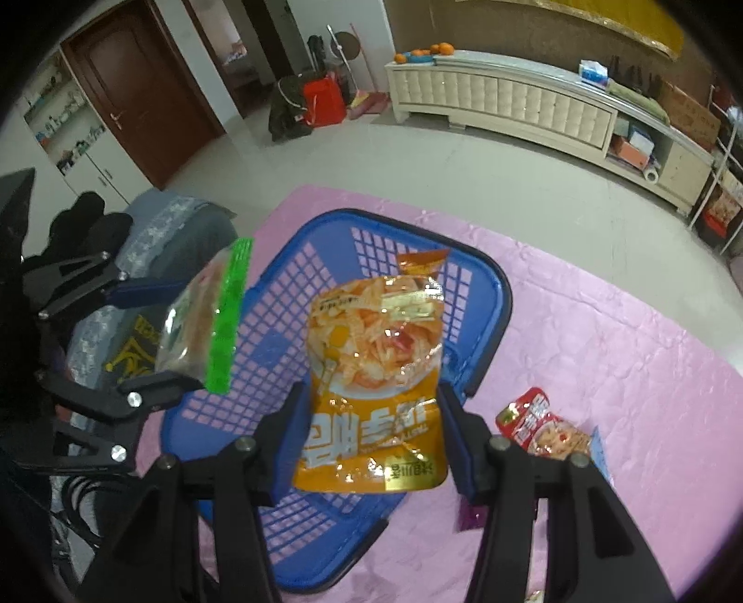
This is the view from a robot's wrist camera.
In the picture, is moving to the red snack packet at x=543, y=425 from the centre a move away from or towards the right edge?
towards
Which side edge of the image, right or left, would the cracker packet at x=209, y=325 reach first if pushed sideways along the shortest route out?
left
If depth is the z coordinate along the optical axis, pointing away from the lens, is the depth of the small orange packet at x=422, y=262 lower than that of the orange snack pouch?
no
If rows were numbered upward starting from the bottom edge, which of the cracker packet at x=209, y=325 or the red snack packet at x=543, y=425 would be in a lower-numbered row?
the red snack packet
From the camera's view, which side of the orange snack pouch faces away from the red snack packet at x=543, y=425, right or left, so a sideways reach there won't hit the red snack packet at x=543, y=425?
left
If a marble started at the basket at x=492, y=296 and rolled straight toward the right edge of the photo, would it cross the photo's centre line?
no
